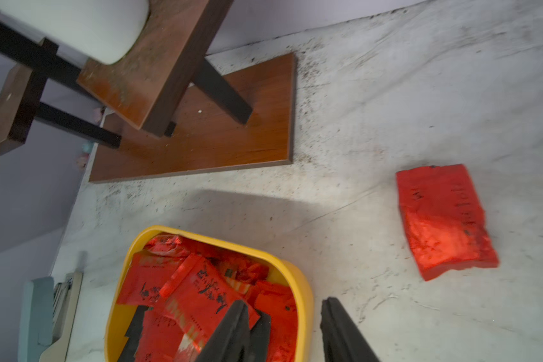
**Question:** how much further forward from fingertips to the red tea bag located at [443, 213]
**Answer:** About 87 millimetres

**Question:** How far off is the wooden stand located at [211, 143] from whoever took this picture?
**Answer:** About 329 millimetres

**Question:** My fingers vs the red tea bag located at [443, 213]: how far apart, left to right?
**Answer:** Right 130 millimetres

**Question:** left or right for the wooden stand located at [211, 143]
**Answer:** Left

